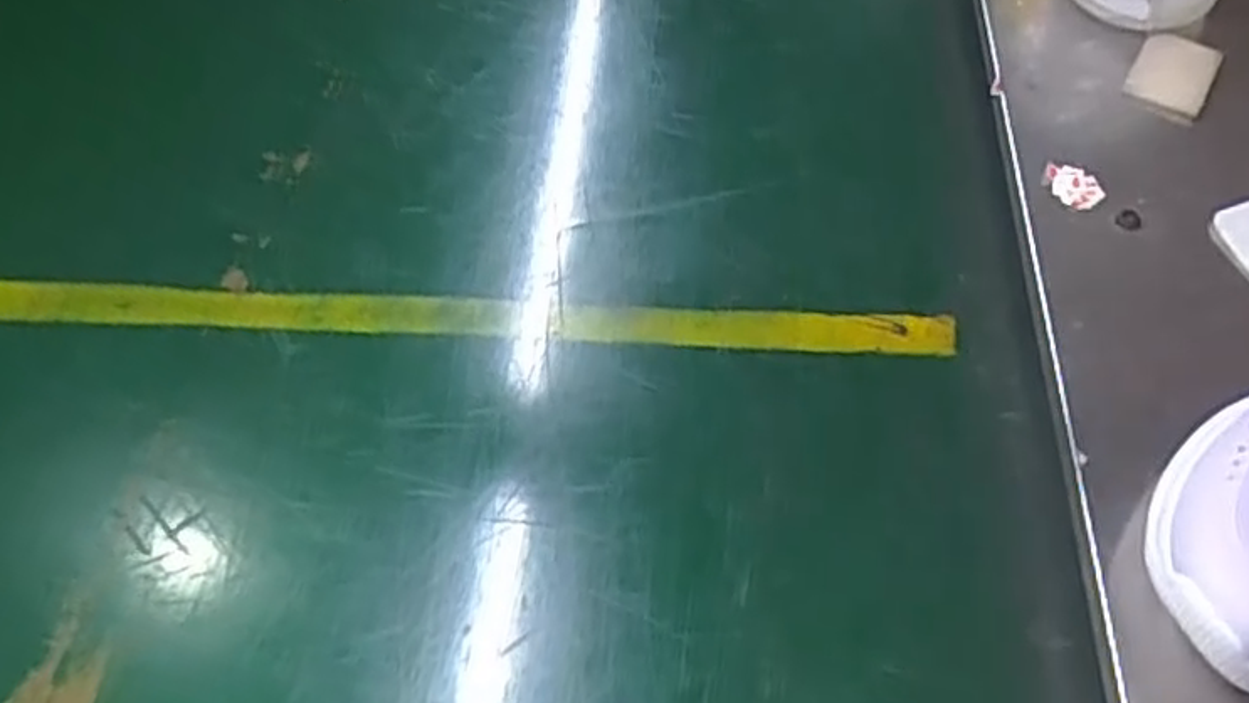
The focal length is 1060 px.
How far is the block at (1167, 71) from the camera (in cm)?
58.0
